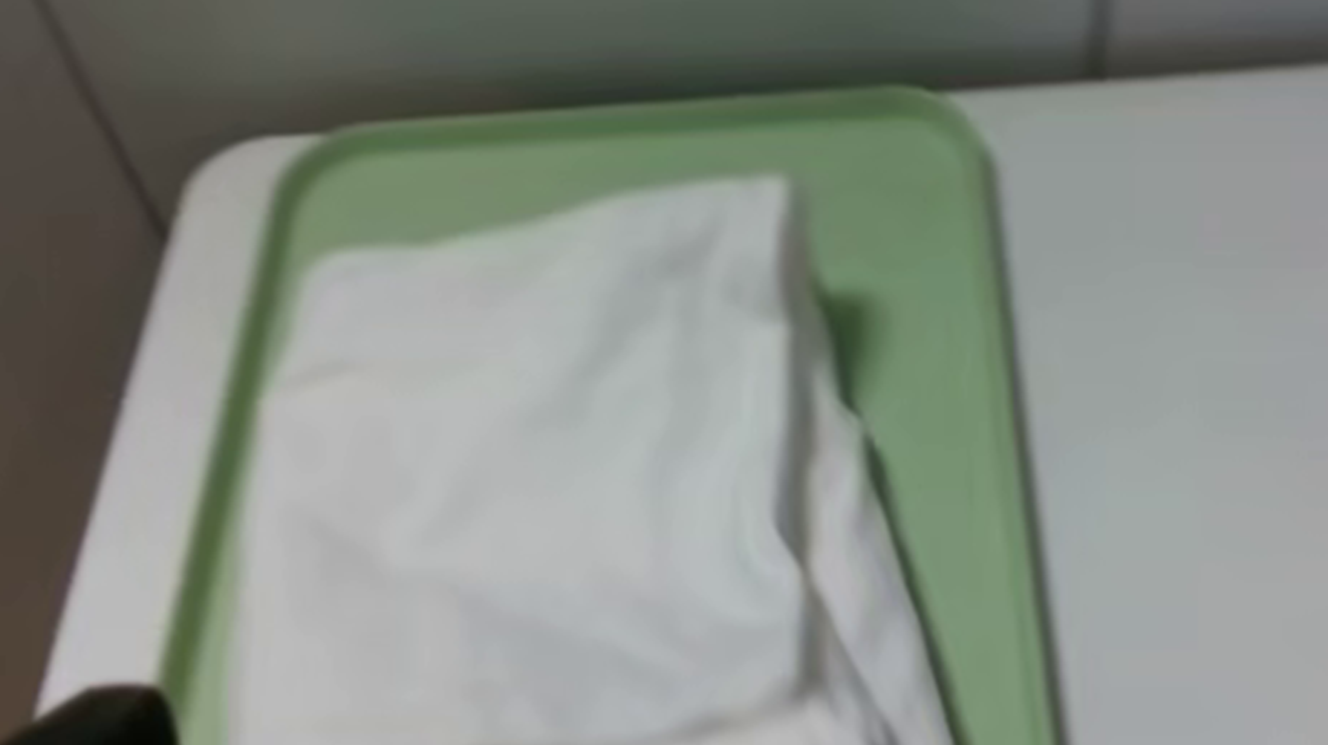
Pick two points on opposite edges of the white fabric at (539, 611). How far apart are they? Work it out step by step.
Real size ≈ 17.9 cm
Opposite edges: (230, 675), (889, 540)
Size in the image = √((889 − 230)² + (675 − 540)²) = 673 px
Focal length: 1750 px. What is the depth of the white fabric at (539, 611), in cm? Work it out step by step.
Depth = focal length × real size ÷ size in the image = 1750 × 17.9 ÷ 673 = 46.5 cm
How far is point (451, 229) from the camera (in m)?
0.610
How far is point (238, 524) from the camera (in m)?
0.521
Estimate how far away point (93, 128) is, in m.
0.667
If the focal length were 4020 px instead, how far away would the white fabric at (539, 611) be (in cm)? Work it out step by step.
Depth = focal length × real size ÷ size in the image = 4020 × 17.9 ÷ 673 = 106.9 cm
